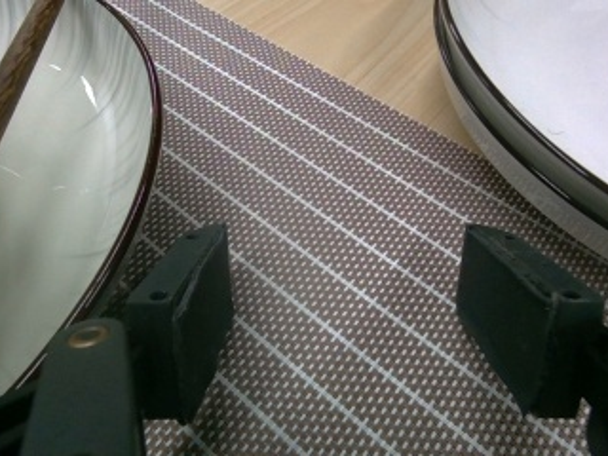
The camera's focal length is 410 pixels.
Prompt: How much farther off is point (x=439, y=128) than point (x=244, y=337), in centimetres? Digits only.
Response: 4

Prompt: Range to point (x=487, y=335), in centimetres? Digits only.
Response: 8

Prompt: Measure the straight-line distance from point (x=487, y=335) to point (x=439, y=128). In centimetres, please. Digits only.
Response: 8

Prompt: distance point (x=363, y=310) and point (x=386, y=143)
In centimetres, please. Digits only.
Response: 6

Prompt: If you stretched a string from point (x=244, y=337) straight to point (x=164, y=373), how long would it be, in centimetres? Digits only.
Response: 4

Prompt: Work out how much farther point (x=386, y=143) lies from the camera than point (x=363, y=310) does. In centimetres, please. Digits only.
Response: 3

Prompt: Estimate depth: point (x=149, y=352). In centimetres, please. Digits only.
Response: 6

